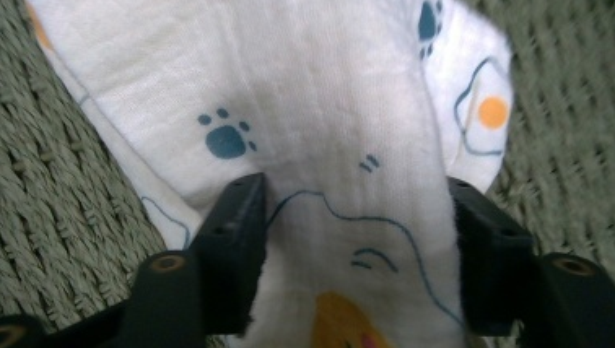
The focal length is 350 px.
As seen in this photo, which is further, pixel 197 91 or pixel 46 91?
pixel 46 91

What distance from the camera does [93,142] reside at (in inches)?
5.24

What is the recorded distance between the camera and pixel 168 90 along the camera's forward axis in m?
0.102

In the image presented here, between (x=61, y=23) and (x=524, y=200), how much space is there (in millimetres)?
165

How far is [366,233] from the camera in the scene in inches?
3.32

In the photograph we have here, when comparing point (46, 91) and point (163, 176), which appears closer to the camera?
point (163, 176)

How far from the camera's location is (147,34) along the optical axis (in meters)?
0.098

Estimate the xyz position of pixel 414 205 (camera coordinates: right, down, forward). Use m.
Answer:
(0.024, 0.007, 0.079)

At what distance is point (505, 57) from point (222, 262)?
0.344 ft

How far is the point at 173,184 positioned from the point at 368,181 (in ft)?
0.200

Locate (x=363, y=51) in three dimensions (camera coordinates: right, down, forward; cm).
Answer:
(1.3, -2.8, 8.1)

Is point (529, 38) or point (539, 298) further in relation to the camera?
point (529, 38)

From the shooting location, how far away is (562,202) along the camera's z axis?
0.133 metres

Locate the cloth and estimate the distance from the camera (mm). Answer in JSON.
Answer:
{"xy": [337, 98], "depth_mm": 84}

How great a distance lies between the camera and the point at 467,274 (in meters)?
0.078

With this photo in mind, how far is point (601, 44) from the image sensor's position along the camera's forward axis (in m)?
0.129

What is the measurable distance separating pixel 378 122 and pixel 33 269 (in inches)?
5.49

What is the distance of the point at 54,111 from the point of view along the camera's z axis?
132 mm
